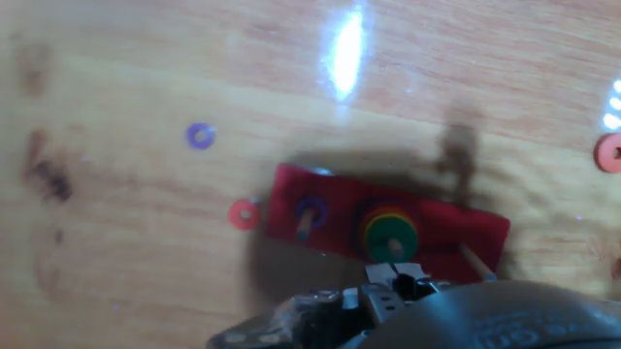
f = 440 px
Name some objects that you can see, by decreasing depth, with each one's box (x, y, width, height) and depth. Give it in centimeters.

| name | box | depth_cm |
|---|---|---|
| red ring | [228, 200, 32, 31] | 38.9 |
| purple ring | [185, 123, 29, 26] | 38.3 |
| purple ring | [295, 197, 33, 32] | 38.2 |
| red peg board | [266, 164, 244, 119] | 37.2 |
| green ring | [365, 217, 53, 46] | 34.1 |

